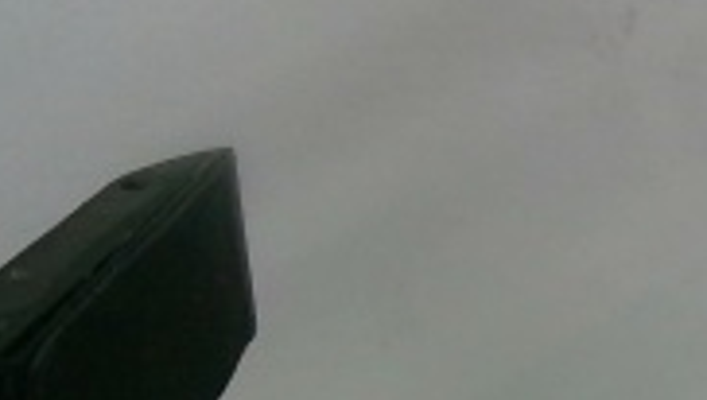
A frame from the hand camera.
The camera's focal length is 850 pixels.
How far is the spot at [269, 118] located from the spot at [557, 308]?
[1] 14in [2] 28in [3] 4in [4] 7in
3
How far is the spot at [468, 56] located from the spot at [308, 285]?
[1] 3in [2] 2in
1
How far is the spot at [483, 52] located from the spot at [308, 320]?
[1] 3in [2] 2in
1
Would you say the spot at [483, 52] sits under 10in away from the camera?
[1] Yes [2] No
1
